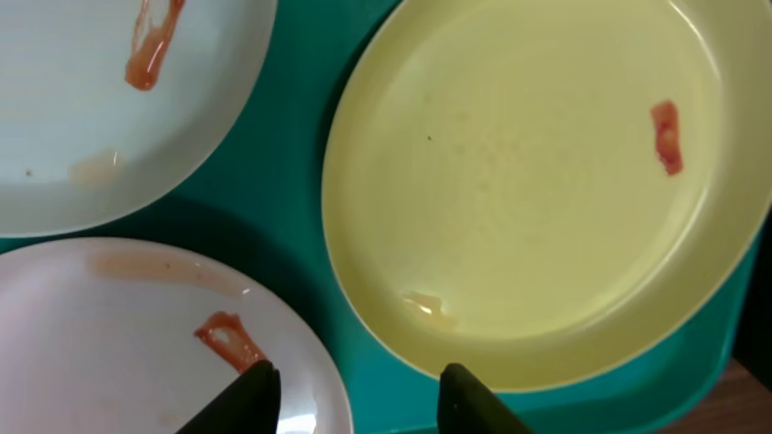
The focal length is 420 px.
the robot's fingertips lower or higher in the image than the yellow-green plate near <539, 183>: lower
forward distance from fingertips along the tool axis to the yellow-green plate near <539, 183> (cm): 10.0
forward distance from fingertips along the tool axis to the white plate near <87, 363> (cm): 6.8
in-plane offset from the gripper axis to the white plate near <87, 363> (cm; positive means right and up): -11.9, -5.9
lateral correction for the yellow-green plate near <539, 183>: right
